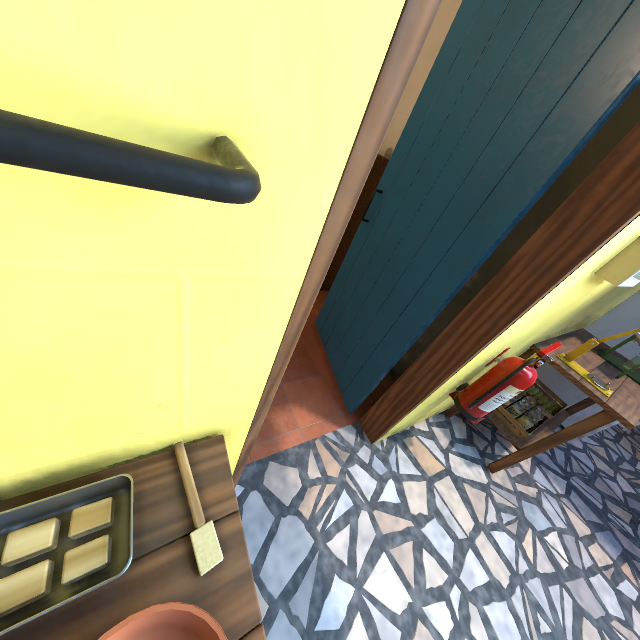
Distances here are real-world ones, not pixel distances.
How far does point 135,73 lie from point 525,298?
1.030 metres

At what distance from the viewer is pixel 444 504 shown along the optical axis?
4.500 feet

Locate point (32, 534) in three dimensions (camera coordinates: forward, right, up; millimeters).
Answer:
(286, -333, -249)

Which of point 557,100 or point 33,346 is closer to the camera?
point 33,346

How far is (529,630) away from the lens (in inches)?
43.12

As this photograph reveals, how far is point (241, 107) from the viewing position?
0.499 ft

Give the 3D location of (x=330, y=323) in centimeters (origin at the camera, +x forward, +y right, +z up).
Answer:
(185.7, 7.9, -2.6)

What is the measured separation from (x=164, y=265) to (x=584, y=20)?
1210 mm

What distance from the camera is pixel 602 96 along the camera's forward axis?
2.028ft

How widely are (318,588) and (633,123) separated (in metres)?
2.128

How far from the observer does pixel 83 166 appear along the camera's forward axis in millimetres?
86

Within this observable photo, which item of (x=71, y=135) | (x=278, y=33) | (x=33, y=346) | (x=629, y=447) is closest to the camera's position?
(x=71, y=135)

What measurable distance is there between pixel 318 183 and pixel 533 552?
214.4 cm

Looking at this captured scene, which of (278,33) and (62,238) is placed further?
(62,238)

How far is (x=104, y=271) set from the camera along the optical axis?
184mm

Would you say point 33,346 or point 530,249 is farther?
point 530,249

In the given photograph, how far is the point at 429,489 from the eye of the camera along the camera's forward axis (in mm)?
1407

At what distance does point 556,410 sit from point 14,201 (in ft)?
9.406

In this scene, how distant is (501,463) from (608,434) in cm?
191.0

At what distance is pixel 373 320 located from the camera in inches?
54.88

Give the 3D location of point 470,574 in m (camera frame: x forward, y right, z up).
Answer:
(1.172, 0.715, -1.209)

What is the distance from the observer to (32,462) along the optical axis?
29.8 centimetres

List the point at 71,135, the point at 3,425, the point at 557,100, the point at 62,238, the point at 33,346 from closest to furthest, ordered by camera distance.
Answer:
the point at 71,135
the point at 62,238
the point at 33,346
the point at 3,425
the point at 557,100
